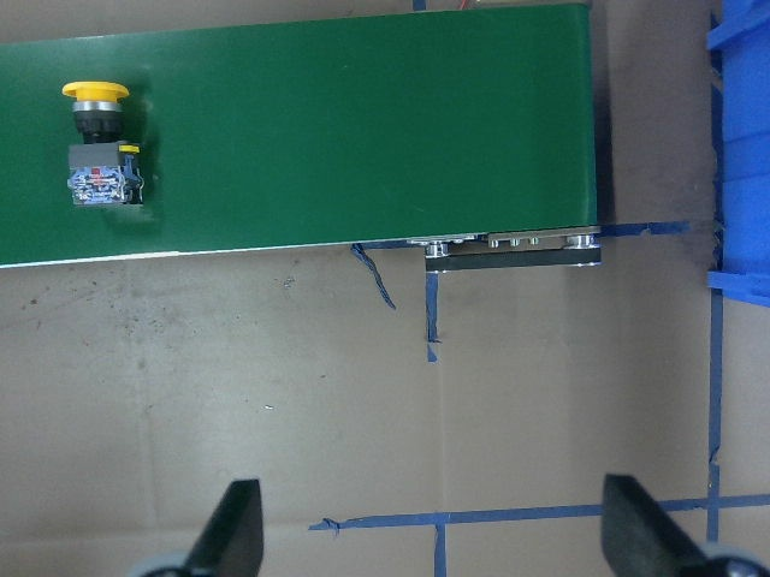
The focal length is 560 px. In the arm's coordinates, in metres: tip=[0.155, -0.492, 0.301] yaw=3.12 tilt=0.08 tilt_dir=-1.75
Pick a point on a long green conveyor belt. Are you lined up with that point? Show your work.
Long green conveyor belt: pixel (426, 123)
Going straight down, the gripper lands at: (399, 346)
Error right in the picture ~ 0.020 m
Error up in the picture ~ 0.163 m
Picture right, in the arm's axes = (cos(yaw), sin(yaw)) = (cos(3.12), sin(3.12)) = (-1.000, 0.022)
Picture up, in the arm's axes = (-sin(yaw), cos(yaw)) = (-0.022, -1.000)
Move = error right * picture right + error up * picture up = 0.020 * (-1.000, 0.022) + 0.163 * (-0.022, -1.000) = (-0.024, -0.163) m
Target = tip + move = (0.155, -0.492) + (-0.024, -0.163) = (0.131, -0.655) m
Length of the move = sqrt((-0.024)**2 + (-0.163)**2) = 0.165 m
Lined up (within 0.02 m)? 0.165 >= 0.02, so no
